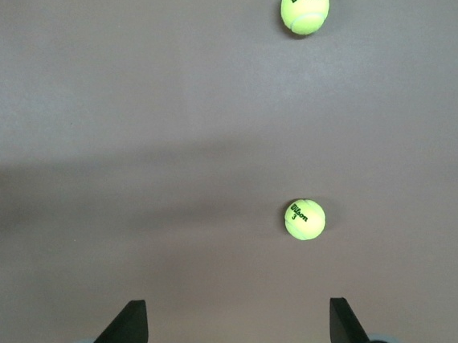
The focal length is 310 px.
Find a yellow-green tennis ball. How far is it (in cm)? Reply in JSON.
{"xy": [304, 14], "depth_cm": 42.5}
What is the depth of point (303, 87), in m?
0.502
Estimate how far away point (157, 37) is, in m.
0.478
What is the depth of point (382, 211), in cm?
56.4
